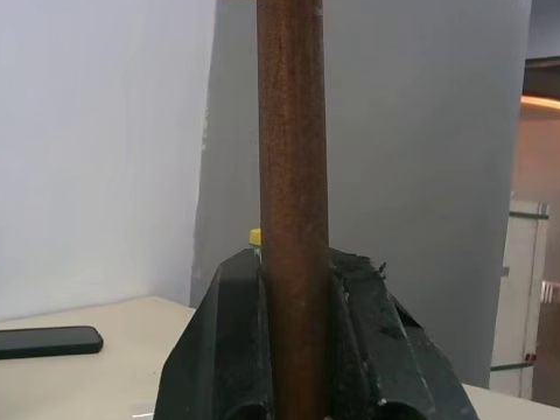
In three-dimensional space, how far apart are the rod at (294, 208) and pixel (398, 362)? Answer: Somewhere around 29 mm.
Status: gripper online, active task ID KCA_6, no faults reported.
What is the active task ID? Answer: KCA_6
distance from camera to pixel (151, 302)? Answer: I'd estimate 721 mm.
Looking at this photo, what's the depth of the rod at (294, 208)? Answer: It's about 76 mm away.
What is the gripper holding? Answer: The gripper is holding a brown rod.
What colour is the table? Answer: The table is cream.
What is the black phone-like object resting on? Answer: It is resting on the table.
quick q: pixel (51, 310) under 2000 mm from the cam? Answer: yes
